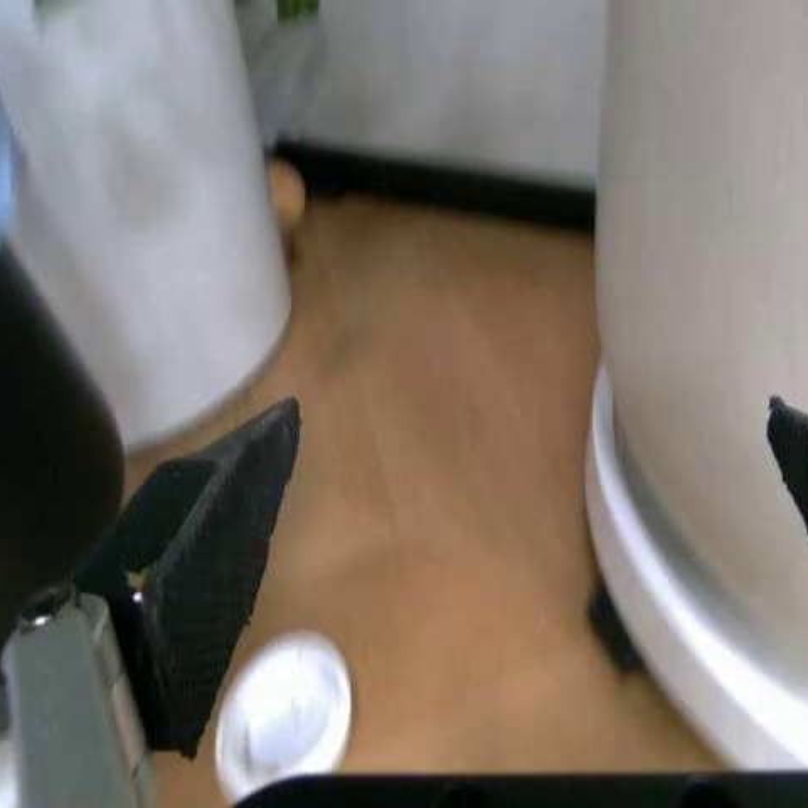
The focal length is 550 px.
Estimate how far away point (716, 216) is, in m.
0.197
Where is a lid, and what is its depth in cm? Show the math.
Position in the image: (283, 733)
Edge pixels: (216, 733), (351, 691)
Span in the image = sqrt((351 - 216)^2 + (733 - 691)^2) = 141 px
Physical span ≈ 9.4 cm
Depth = focal length * physical span / span in the image = 550 * 9.4 / 141 = 36.7 cm
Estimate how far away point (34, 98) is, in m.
0.406
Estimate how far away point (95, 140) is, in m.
0.440
